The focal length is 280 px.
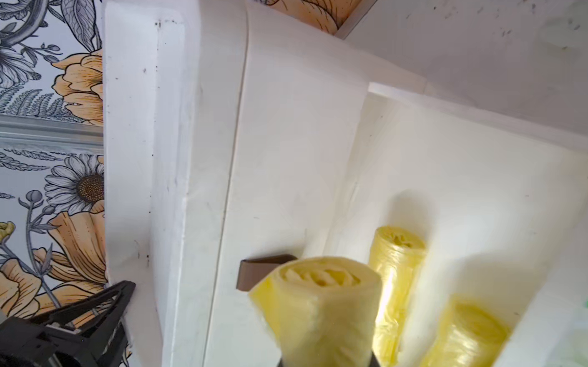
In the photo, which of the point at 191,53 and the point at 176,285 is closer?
the point at 191,53

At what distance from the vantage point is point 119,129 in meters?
0.245

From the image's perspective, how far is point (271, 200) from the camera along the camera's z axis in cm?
16.1

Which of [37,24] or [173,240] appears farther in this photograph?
[37,24]

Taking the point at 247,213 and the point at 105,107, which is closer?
the point at 247,213

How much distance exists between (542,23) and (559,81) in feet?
0.159

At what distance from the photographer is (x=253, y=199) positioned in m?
0.155

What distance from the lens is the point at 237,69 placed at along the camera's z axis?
0.128 meters

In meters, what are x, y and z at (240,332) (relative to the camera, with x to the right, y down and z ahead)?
(-0.035, 0.095, 0.193)

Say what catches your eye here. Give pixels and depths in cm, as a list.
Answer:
- drawer [575,264]: 9.0 cm

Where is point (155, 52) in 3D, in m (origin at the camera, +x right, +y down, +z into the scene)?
(-0.101, -0.090, 0.227)

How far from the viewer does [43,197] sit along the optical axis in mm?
558

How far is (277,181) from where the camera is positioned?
0.158 m

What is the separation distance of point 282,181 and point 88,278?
1.801ft

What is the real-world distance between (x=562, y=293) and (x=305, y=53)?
145mm

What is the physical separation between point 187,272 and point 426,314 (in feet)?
0.560

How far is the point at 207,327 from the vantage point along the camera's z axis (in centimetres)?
17.7

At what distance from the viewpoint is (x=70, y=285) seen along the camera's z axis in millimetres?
528
